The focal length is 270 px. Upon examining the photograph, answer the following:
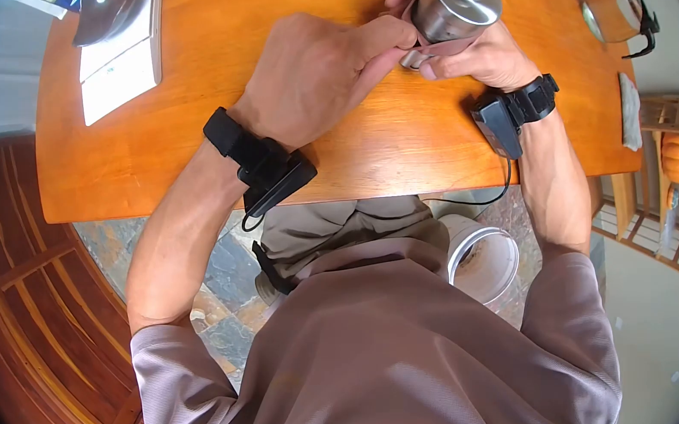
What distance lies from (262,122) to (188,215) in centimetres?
9.0

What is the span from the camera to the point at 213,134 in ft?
0.525

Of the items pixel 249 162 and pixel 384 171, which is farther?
pixel 384 171

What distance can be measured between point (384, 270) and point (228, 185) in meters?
0.262

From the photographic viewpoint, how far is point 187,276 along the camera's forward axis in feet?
0.648

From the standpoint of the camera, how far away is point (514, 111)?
200mm

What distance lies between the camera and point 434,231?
44.4 centimetres

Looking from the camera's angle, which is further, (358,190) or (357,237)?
(357,237)

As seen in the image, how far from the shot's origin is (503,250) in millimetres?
824

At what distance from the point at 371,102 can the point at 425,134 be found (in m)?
0.062

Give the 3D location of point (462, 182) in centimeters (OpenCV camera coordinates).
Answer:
(13.0, -2.9, 25.7)

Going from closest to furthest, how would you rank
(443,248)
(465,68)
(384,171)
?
(465,68) → (384,171) → (443,248)

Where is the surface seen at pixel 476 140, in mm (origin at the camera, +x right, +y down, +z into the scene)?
(148, -75, 250)

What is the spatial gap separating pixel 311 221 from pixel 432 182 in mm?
197

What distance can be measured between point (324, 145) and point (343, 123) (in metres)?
0.028

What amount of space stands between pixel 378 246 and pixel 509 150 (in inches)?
9.40

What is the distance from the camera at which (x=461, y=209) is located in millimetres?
1060

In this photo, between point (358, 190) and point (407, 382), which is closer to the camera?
point (407, 382)

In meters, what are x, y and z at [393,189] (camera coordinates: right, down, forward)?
(0.053, -0.022, 0.256)

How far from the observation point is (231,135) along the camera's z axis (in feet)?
0.507

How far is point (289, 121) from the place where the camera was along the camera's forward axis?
154 millimetres

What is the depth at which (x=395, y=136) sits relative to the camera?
0.243 m

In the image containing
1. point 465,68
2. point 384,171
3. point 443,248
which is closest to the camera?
point 465,68
